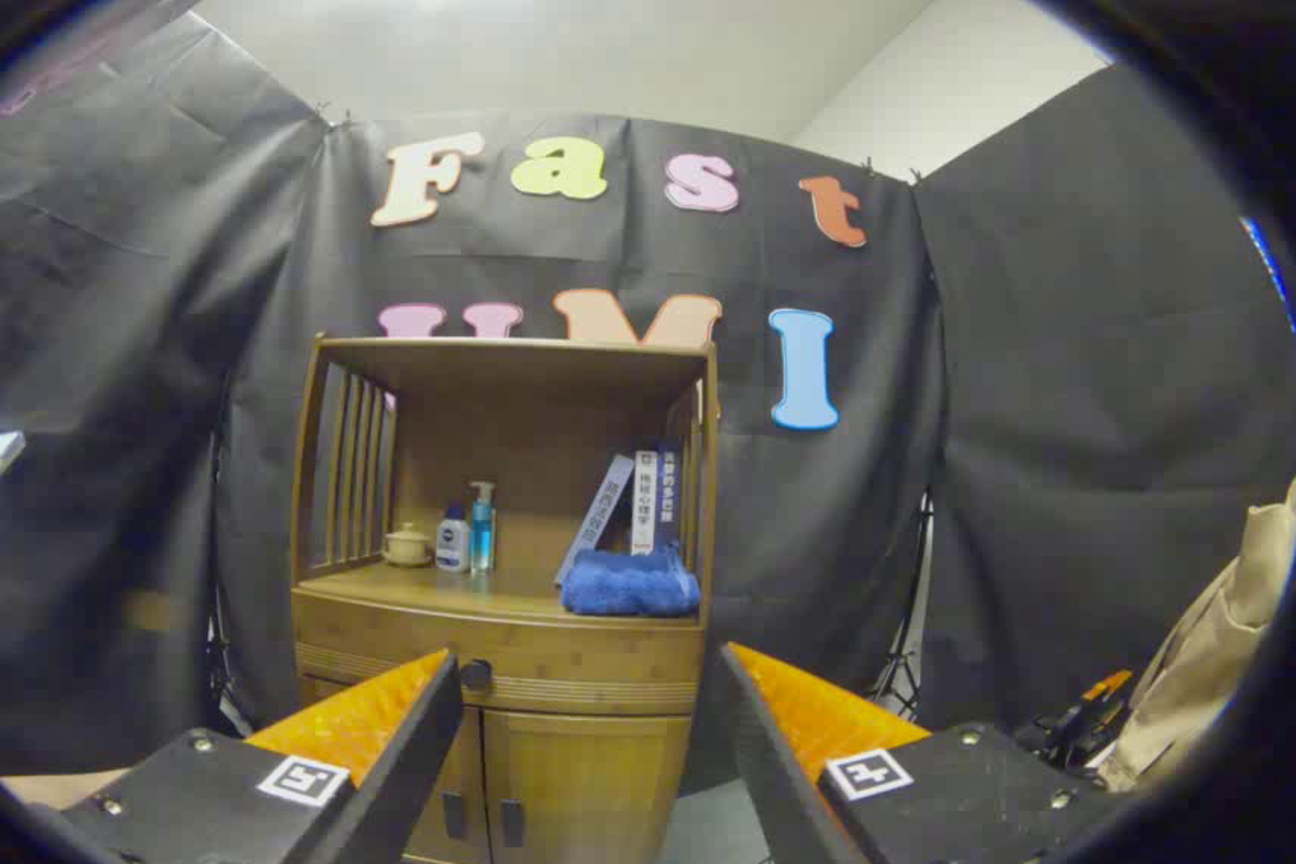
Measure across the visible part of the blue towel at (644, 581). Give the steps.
Real span ~ 16.4 cm
Opposite edges: (564, 581), (696, 581)
Span in the image = 696 - 564 = 132 px
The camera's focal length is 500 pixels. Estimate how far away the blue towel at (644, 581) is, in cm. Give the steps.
Depth = focal length * real span / span in the image = 500 * 16.4 / 132 = 62.1 cm
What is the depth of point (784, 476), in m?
0.99
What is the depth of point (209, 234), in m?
0.69
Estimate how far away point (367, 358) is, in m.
0.68
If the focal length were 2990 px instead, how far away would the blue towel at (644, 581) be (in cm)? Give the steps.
Depth = focal length * real span / span in the image = 2990 * 16.4 / 132 = 371.5 cm
